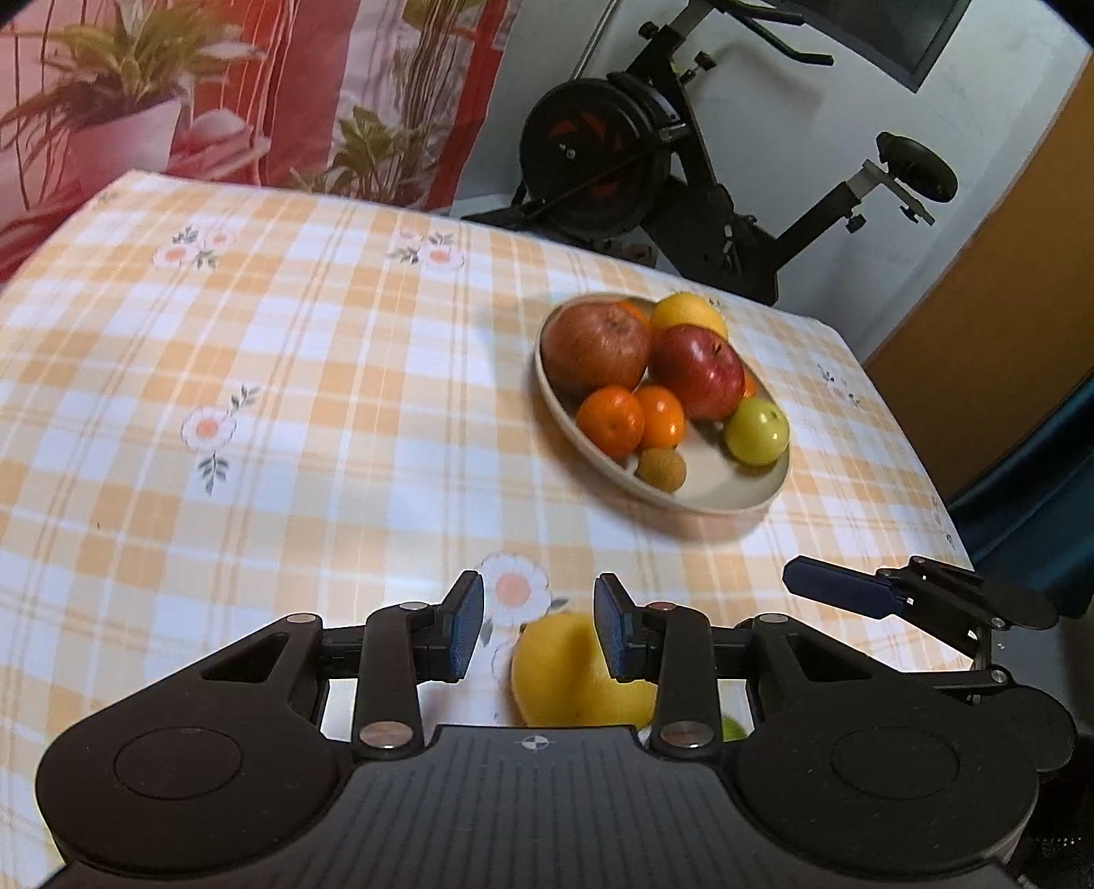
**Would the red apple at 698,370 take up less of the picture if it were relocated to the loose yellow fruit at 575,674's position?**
no

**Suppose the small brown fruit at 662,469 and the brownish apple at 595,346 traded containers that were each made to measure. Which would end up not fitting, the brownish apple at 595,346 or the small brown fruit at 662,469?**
the brownish apple

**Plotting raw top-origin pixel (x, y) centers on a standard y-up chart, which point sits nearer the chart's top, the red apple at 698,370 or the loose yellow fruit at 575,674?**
the loose yellow fruit

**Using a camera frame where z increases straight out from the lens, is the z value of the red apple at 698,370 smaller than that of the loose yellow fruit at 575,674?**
no

